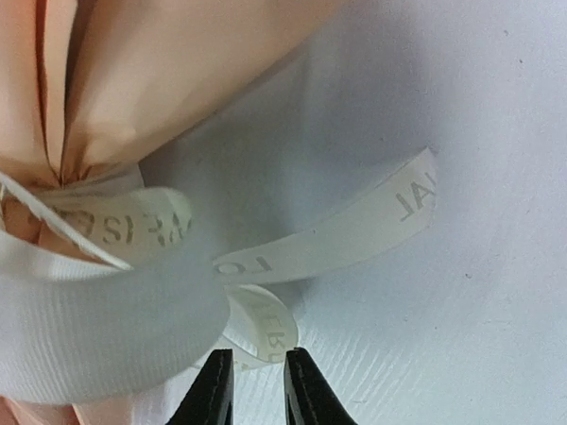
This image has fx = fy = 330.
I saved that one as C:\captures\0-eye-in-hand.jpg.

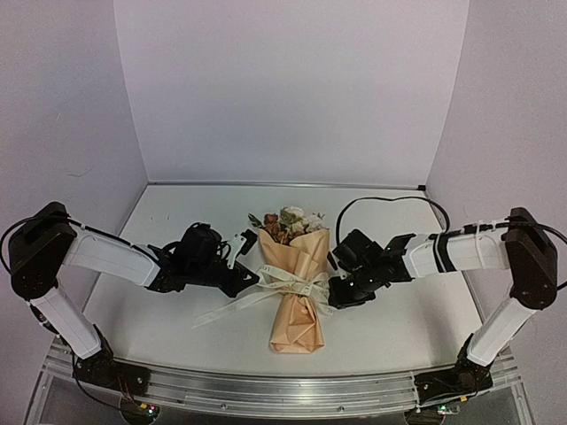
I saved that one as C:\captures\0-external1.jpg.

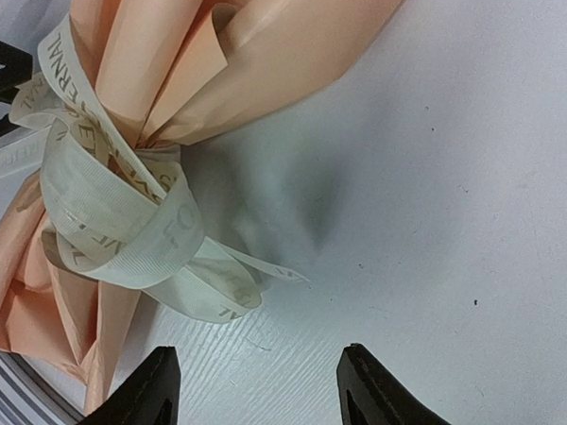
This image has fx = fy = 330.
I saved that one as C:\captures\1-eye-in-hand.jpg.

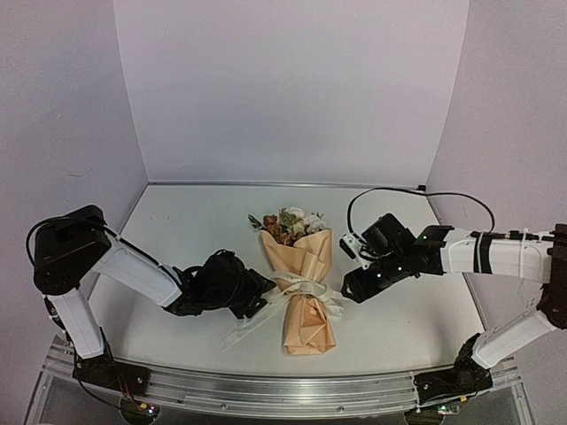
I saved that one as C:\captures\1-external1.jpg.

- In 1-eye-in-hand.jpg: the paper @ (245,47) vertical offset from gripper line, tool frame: 3.5 in up.
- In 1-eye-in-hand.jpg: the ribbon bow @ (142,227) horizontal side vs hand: Left.
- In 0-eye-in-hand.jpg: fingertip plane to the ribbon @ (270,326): 1.1 in.
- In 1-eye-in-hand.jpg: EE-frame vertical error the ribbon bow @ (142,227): 1.0 in up.
